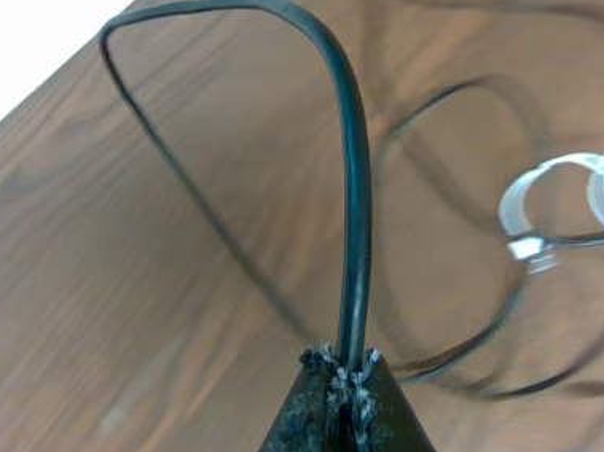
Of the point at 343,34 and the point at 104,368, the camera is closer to the point at 104,368.
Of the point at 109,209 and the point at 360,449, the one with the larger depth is the point at 109,209.
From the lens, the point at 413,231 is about 15.4 inches away.
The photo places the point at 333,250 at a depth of 15.6 inches.
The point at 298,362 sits 14.3 inches from the camera.
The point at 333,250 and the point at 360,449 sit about 13.2 inches from each other.
